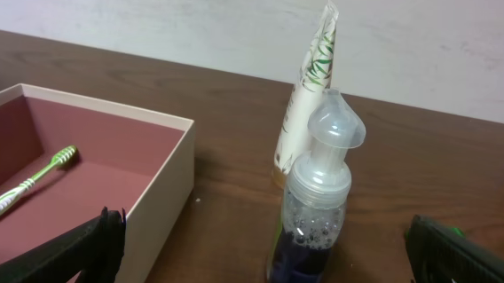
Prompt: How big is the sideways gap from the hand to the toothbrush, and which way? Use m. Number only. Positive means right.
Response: -0.236

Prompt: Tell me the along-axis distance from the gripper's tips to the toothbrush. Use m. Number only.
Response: 0.134

